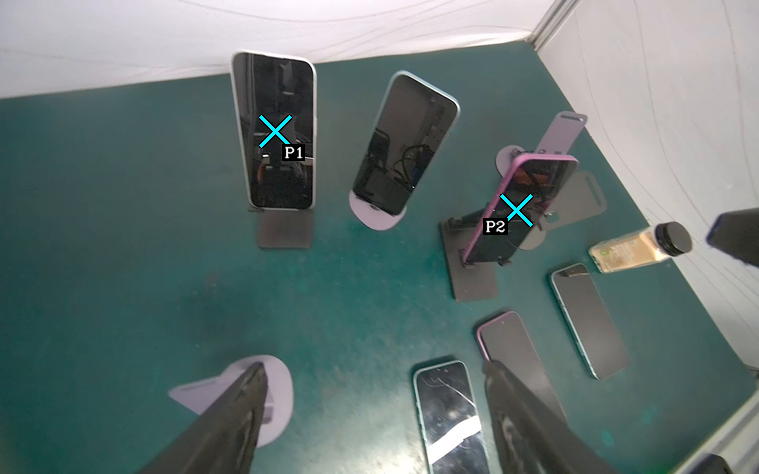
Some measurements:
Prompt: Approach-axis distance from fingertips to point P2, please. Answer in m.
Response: About 0.201 m

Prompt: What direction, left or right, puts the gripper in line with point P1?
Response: Left

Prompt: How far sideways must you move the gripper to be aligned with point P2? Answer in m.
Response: Right by 0.158 m

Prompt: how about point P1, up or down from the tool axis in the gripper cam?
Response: Up

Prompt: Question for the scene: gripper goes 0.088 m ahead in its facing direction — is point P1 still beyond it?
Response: Yes

